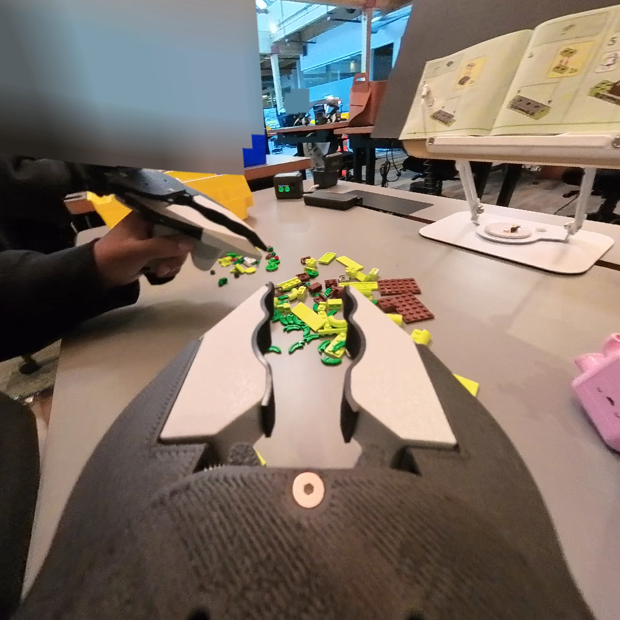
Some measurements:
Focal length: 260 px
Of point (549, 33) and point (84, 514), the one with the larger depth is point (549, 33).
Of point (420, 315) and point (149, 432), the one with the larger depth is point (420, 315).
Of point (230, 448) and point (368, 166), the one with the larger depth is point (368, 166).
